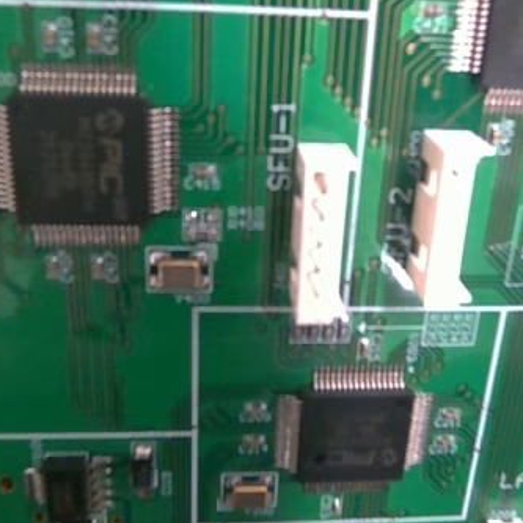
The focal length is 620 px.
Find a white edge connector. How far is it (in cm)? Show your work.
Pixel: (443, 203)
Edge pixels: (436, 308), (461, 131)
Apparent span = √((461 - 436)² + (308 - 131)²) = 179 px
Real span ≈ 1.3 cm
Depth = focal length × real span / apparent span = 620 × 1.3 / 179 = 4.5 cm
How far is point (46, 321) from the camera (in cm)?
5.0
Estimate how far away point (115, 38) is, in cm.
4.3
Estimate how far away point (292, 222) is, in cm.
4.7
